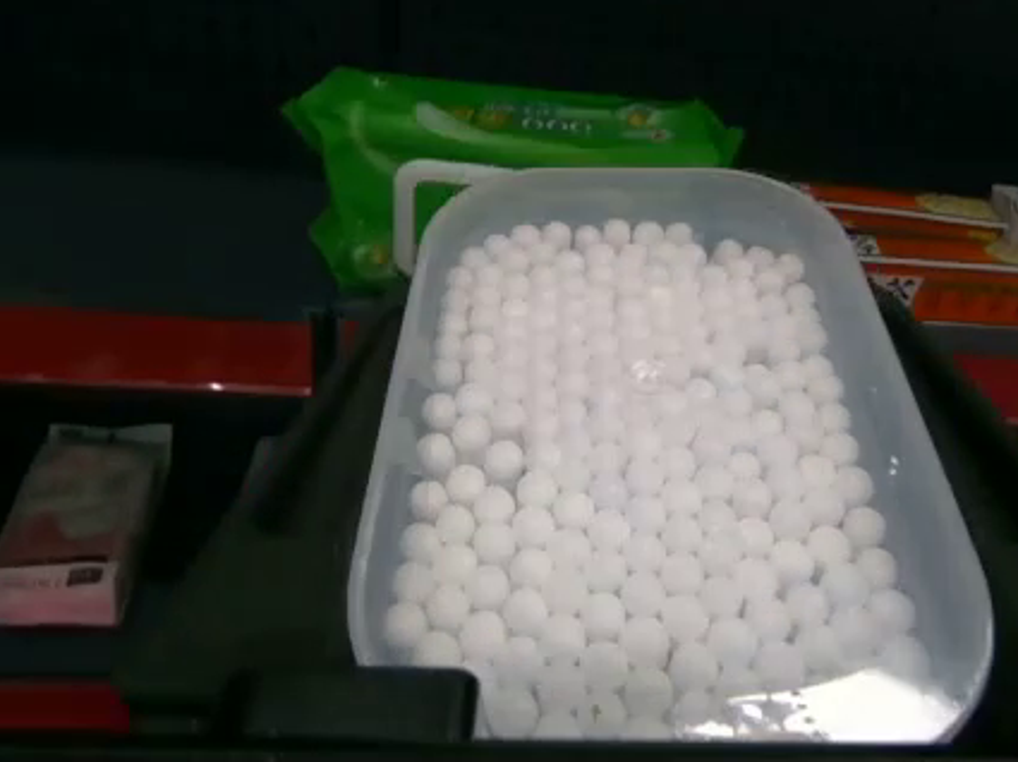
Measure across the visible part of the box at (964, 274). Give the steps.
Actual size ≈ 4.8 cm
Edge pixels: (961, 323), (967, 241)
Apparent size = sqrt((967 - 961)^2 + (323 - 241)^2) = 82 px
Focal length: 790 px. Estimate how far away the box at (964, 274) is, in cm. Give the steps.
Depth = focal length * actual size / apparent size = 790 * 4.8 / 82 = 46.2 cm
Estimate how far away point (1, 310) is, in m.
0.399
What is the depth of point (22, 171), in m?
0.485
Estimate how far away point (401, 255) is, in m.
0.406
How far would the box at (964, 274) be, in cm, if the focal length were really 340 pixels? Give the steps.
Depth = focal length * actual size / apparent size = 340 * 4.8 / 82 = 19.9 cm
